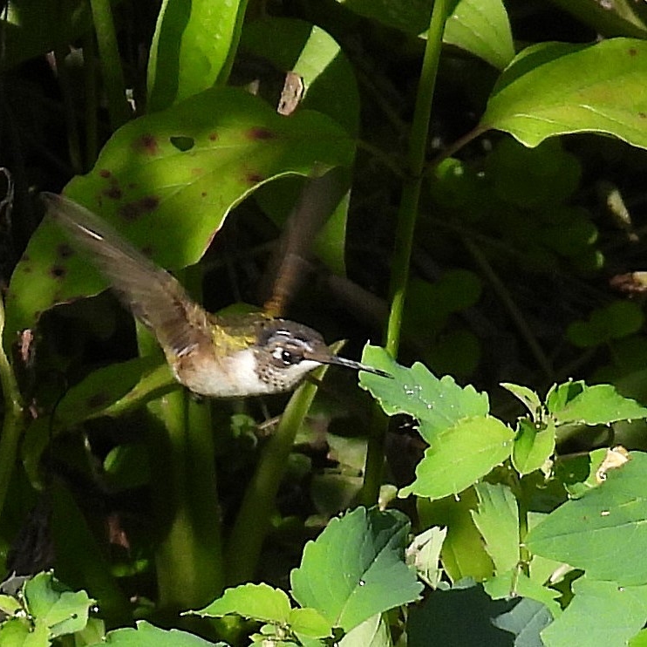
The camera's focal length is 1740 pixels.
measured distance the hummingbird at (193, 326) to the large green leaf at (174, 187):
0.039 m.
the hummingbird at (193, 326) max extent:
0.087 m.
the hummingbird at (193, 326) depth from viewpoint:
0.403 m.
